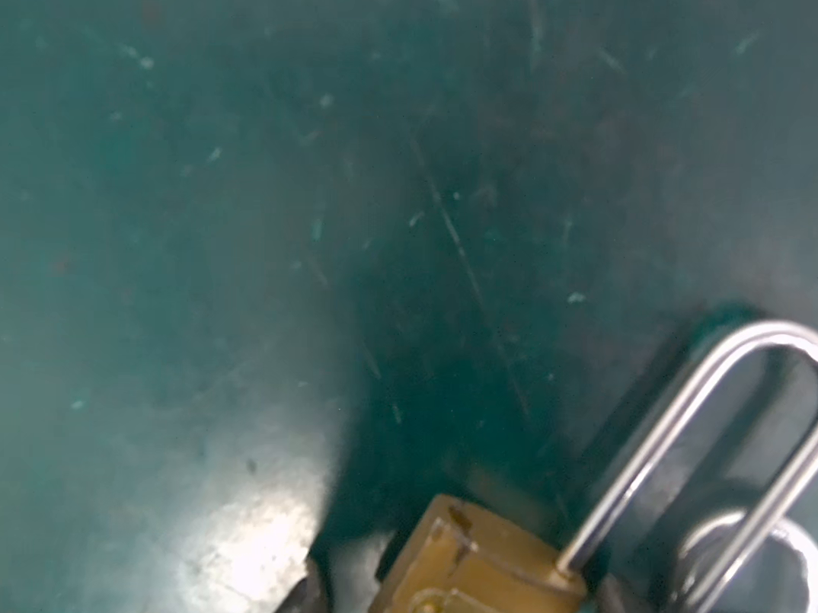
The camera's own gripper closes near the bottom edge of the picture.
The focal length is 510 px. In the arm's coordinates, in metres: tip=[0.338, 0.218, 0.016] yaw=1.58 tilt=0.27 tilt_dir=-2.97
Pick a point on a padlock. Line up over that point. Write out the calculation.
Padlock: pixel (483, 593)
Going straight down, the gripper lands at: (457, 606)
Error right in the picture ≈ 0.004 m
Error up in the picture ≈ 0.008 m
Picture right, in the arm's axes = (cos(yaw), sin(yaw)) = (cos(1.58), sin(1.58)) = (-0.009, 1.000)
Picture up, in the arm's axes = (-sin(yaw), cos(yaw)) = (-1.000, -0.009)
Move = error right × picture right + error up × picture up = 0.004 × (-0.009, 1.000) + 0.008 × (-1.000, -0.009) = (-0.008, 0.004) m
Target = tip + move = (0.338, 0.218) + (-0.008, 0.004) = (0.330, 0.222) m
Length of the move = √((-0.008)² + 0.004²) = 0.009 m
Already lined up (within 0.02 m)? 0.009 < 0.02, so yes
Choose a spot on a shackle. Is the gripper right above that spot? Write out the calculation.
Shackle: pixel (767, 333)
Going straight down, the gripper lands at: (457, 606)
Error right in the picture ≈ 0.050 m
Error up in the picture ≈ 0.049 m
Picture right, in the arm's axes = (cos(yaw), sin(yaw)) = (cos(1.58), sin(1.58)) = (-0.009, 1.000)
Picture up, in the arm's axes = (-sin(yaw), cos(yaw)) = (-1.000, -0.009)
Move = error right × picture right + error up × picture up = 0.050 × (-0.009, 1.000) + 0.049 × (-1.000, -0.009) = (-0.049, 0.050) m
Target = tip + move = (0.338, 0.218) + (-0.049, 0.050) = (0.289, 0.268) m
Length of the move = √((-0.049)² + 0.050²) = 0.070 m
Lined up (within 0.02 m)? 0.070 ≥ 0.02, so no
